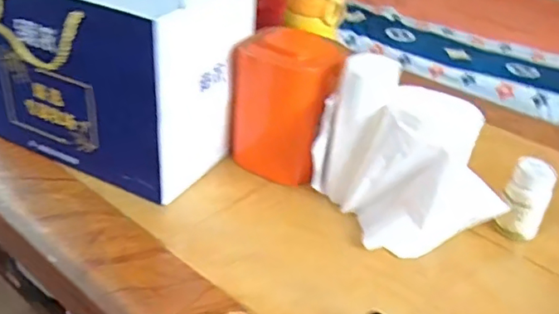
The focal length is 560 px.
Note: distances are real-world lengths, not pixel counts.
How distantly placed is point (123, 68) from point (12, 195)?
0.642ft

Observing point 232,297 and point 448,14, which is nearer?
point 232,297

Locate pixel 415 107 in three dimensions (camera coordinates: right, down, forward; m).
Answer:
(0.132, -0.048, 0.535)

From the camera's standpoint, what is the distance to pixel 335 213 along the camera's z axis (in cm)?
58.7

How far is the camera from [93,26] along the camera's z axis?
50.8 centimetres

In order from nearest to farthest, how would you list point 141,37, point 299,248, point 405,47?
point 141,37 < point 299,248 < point 405,47

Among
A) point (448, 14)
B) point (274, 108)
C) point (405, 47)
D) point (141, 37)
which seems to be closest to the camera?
point (141, 37)

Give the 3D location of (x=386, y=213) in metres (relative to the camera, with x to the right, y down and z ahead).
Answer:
(0.107, 0.056, 0.553)

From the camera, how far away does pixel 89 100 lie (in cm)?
55.7

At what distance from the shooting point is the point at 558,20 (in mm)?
1486

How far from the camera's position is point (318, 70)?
57.2cm

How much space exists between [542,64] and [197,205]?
981 mm

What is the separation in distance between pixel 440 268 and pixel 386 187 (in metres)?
0.09

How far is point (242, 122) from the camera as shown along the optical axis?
62.2 cm

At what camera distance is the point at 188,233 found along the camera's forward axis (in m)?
0.55

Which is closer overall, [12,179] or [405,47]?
[12,179]

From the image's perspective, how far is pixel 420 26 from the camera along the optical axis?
1374 millimetres

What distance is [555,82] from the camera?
45.14 inches

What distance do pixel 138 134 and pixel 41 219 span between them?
13.0 cm

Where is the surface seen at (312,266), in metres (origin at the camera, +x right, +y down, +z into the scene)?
(0.031, 0.103, 0.521)

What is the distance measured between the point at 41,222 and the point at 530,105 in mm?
944

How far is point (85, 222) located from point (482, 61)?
1.02m
